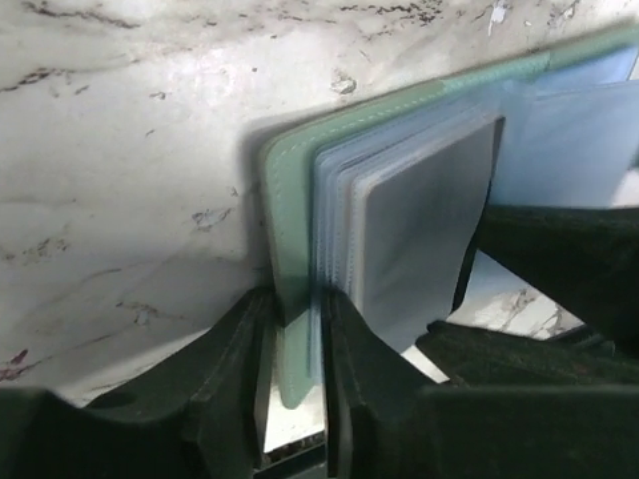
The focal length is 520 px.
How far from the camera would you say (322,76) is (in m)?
0.120

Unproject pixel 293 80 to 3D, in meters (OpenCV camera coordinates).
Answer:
(-0.006, -0.036, 0.116)

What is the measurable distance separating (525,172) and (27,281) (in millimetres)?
150

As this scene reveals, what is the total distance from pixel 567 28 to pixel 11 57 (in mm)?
158

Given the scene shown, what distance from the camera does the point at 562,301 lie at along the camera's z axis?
0.185m

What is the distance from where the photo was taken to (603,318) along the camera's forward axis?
0.602 ft

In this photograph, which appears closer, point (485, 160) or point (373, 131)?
point (373, 131)

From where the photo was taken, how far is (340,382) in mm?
83

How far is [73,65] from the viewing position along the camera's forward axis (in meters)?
0.089

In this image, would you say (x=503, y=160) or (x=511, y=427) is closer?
(x=511, y=427)

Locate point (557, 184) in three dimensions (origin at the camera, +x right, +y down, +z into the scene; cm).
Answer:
(8.7, -2.0, 19.0)

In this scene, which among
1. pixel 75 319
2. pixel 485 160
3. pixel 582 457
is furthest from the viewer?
pixel 485 160

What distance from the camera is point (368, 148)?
4.98 inches

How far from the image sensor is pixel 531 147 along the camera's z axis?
169 mm

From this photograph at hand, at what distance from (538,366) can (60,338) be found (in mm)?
115

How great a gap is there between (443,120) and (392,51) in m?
0.023

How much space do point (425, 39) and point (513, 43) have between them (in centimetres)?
3.8

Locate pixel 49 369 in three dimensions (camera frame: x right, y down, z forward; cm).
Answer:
(-6.4, 3.1, 12.3)

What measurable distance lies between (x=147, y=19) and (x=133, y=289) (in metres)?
0.062

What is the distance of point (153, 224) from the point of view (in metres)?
0.116

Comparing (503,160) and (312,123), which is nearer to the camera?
(312,123)

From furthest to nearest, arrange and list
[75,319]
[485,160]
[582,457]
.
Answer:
1. [485,160]
2. [75,319]
3. [582,457]

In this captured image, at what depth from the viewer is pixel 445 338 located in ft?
0.469
